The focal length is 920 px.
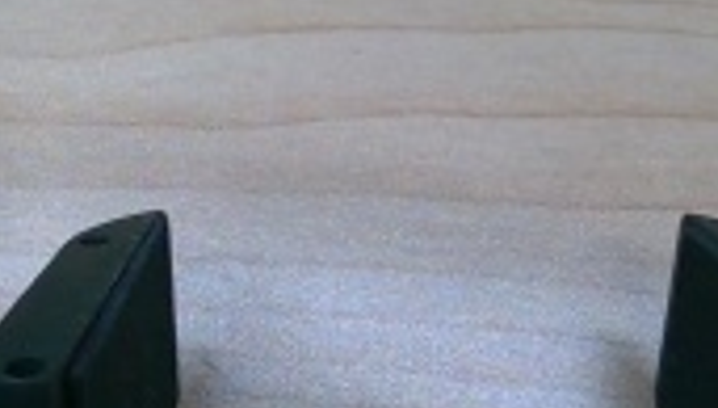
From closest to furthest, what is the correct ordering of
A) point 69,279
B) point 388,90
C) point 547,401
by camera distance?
1. point 69,279
2. point 547,401
3. point 388,90

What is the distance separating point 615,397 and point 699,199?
0.032 meters

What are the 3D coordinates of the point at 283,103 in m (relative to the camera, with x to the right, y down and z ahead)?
(-0.011, -0.014, 0.129)

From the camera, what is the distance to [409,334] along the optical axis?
11.1cm

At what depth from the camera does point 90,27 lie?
13.6cm

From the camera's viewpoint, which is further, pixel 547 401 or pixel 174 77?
pixel 174 77

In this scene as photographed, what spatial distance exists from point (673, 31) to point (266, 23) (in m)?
0.061

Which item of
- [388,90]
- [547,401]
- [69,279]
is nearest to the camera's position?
[69,279]

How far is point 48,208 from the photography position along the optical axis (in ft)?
0.392

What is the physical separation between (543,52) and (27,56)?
0.075 meters

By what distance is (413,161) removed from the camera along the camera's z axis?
0.124 m

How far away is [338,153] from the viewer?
4.91 inches

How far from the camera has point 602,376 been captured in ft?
0.355

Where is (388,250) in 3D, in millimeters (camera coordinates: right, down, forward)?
(4, 6, 117)

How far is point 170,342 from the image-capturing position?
96 mm

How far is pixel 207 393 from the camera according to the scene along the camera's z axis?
0.106 meters

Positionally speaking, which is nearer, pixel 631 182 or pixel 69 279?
pixel 69 279

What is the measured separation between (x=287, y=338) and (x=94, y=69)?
5.1 cm

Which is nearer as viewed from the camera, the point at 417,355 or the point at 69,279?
the point at 69,279

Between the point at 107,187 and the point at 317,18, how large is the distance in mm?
41

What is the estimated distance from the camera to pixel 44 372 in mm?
63

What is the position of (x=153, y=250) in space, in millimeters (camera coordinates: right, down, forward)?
(-20, 4, 87)
